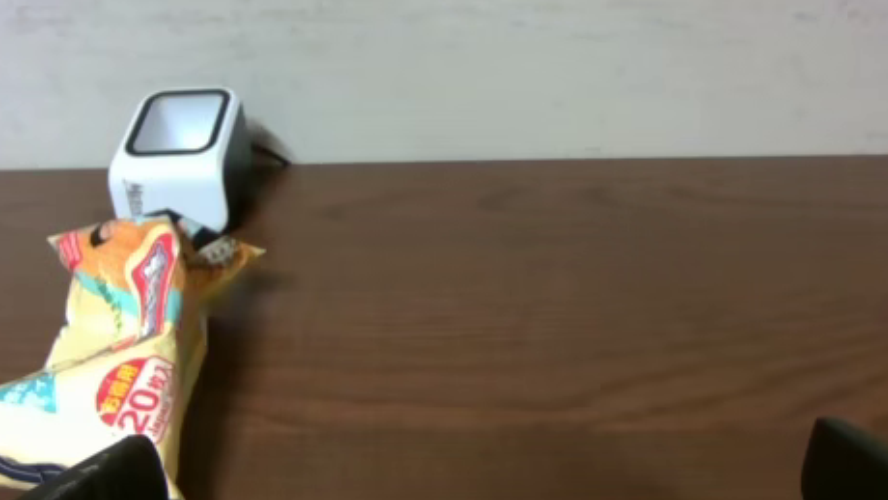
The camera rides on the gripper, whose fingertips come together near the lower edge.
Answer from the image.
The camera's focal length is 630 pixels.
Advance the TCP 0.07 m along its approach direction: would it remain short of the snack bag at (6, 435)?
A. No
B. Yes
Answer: B.
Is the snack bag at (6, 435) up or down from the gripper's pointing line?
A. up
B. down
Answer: B.
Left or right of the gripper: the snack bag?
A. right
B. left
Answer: B.
